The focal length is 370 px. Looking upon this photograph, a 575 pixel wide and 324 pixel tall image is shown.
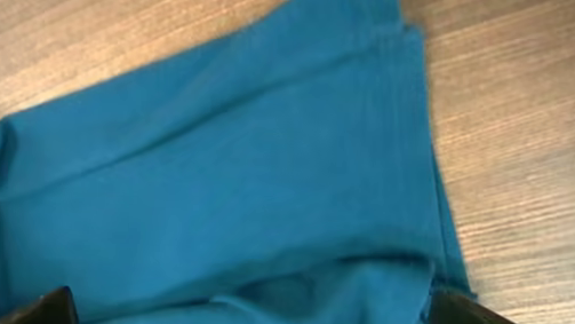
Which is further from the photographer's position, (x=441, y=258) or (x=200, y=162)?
(x=200, y=162)

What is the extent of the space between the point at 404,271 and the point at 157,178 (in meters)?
0.182

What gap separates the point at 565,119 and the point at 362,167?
118 mm

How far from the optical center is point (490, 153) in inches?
9.17

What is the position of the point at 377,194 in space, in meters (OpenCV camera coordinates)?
(0.057, 0.021, 0.242)

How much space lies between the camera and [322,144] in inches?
9.88

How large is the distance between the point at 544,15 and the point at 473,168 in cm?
10.0

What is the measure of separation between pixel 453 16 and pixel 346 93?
0.080 metres

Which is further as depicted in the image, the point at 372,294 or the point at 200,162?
the point at 200,162

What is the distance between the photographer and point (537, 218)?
22.6 centimetres

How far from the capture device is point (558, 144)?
227mm

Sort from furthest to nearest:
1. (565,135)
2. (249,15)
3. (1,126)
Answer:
(1,126) → (249,15) → (565,135)

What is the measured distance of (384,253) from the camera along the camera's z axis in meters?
0.239

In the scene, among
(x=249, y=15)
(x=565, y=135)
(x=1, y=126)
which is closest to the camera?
(x=565, y=135)

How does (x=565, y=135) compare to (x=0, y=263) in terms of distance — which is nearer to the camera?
(x=565, y=135)

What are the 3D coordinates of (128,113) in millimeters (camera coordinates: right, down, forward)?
(-123, -37, 279)

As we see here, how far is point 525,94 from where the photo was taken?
0.760 ft

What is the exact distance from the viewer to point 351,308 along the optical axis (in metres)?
0.231

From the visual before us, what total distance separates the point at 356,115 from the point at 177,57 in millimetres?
138

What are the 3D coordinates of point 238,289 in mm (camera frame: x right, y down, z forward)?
(-34, 88, 254)

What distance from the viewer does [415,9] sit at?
247mm

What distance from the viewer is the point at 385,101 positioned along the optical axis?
0.245 m

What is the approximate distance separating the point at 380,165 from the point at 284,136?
66mm
